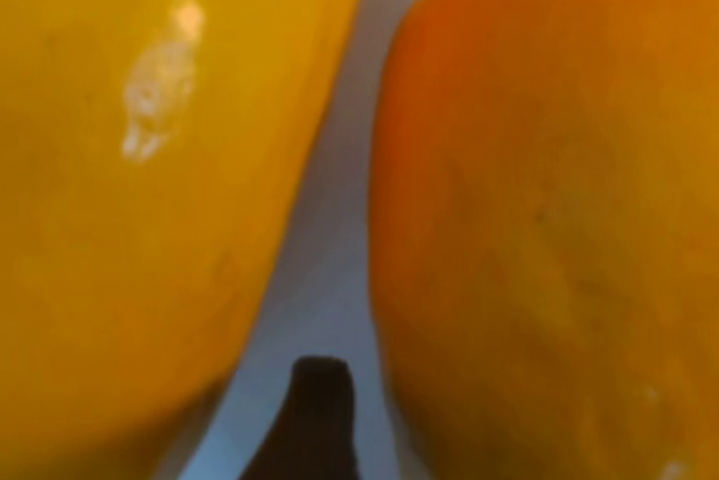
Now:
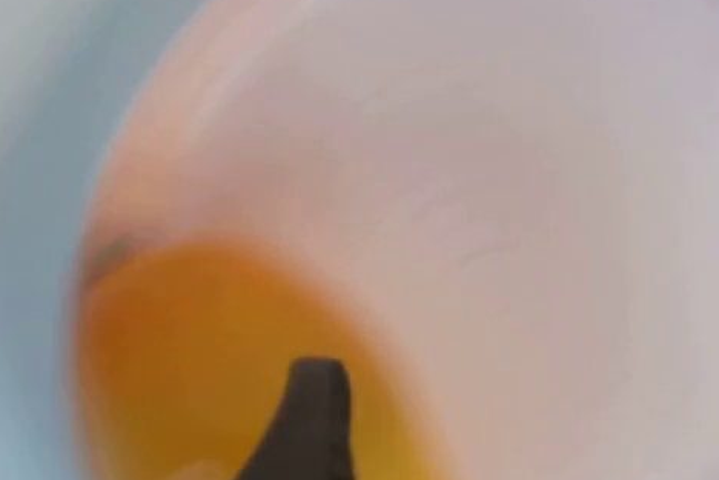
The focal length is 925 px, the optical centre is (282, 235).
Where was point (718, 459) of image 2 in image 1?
out of view
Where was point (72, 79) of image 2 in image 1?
out of view
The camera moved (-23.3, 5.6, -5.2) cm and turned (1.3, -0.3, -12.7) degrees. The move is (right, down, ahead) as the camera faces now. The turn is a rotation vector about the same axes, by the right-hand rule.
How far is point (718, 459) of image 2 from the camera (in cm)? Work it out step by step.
Match in image 1: out of view, so can't triangulate
Depth by eye ≈ 21.7 cm
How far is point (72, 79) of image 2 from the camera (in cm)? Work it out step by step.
Match in image 1: out of view, so can't triangulate
Depth by eye ≈ 21.5 cm
